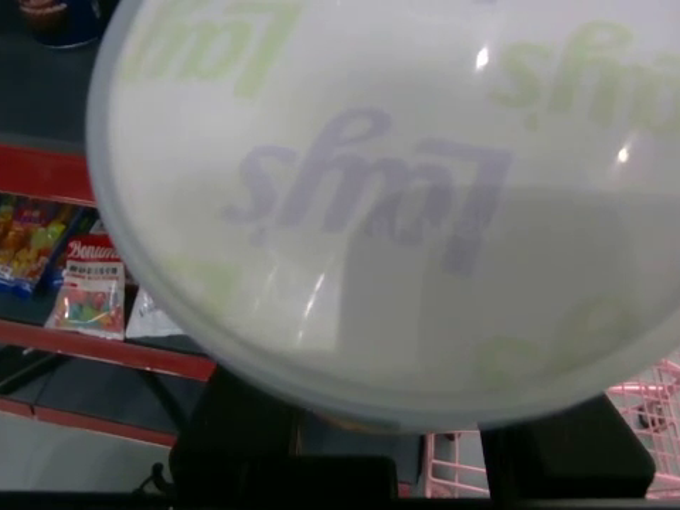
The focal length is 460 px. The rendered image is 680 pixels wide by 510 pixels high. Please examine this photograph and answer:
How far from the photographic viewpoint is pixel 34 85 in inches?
16.06

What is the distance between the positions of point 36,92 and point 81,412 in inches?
34.46

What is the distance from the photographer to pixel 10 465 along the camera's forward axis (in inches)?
42.77

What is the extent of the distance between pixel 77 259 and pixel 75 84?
426 mm

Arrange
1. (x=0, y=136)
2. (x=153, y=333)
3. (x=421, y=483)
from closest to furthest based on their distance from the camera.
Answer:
(x=0, y=136), (x=153, y=333), (x=421, y=483)

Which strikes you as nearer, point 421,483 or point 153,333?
point 153,333

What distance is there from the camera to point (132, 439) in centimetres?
110.0

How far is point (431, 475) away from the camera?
972 millimetres

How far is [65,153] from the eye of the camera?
13.93 inches

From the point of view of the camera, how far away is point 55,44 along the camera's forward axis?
0.432 metres

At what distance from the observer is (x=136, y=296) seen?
2.440 feet

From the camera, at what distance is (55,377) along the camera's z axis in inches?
42.80

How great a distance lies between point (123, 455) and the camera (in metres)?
1.084

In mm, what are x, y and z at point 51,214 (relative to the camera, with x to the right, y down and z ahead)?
(-497, -69, 809)

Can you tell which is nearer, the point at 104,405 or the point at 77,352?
the point at 77,352

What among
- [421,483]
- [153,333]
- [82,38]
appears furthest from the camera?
[421,483]

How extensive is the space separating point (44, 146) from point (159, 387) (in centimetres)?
83.5

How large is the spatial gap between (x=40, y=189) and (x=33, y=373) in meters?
0.909

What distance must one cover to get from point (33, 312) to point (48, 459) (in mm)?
552

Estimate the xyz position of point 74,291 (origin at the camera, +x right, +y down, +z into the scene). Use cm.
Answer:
(-42.0, 5.8, 74.1)

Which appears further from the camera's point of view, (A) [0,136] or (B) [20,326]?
(B) [20,326]

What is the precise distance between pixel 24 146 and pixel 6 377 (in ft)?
3.138

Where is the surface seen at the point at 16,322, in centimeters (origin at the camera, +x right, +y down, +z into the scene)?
(-50.6, 10.6, 73.4)
